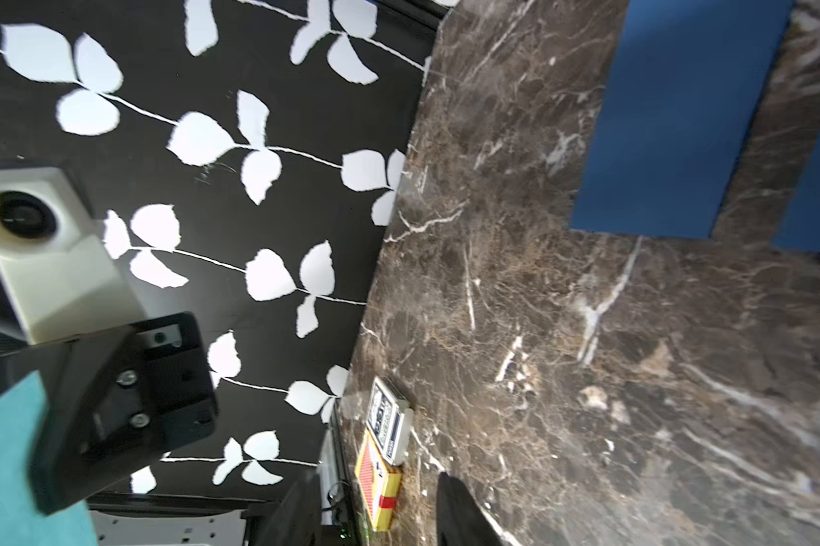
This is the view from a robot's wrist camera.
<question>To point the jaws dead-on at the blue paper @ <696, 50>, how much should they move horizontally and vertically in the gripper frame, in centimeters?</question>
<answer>You'd move 14.6 centimeters to the right and 11.7 centimeters up.</answer>
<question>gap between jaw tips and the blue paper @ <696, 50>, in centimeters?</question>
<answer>Something like 22.3 centimeters.</answer>
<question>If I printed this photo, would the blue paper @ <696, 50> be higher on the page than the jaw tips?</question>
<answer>Yes.</answer>
